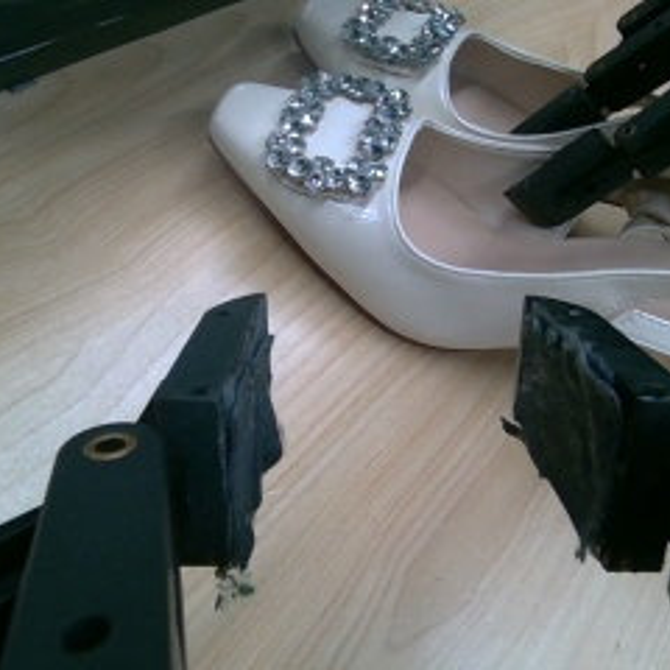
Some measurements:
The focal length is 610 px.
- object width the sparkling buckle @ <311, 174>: 40 mm.
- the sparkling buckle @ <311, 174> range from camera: 202 mm.
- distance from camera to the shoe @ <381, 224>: 200 mm.
